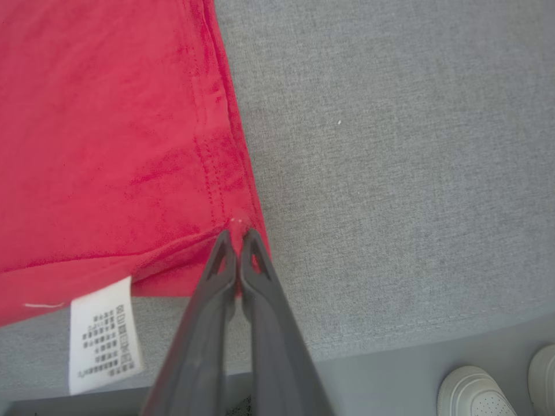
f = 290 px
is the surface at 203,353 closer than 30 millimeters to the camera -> No
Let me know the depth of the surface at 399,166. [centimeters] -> About 15.9 centimeters
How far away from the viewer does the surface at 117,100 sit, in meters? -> About 0.152 meters
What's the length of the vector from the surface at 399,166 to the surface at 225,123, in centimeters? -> About 9.5 centimeters
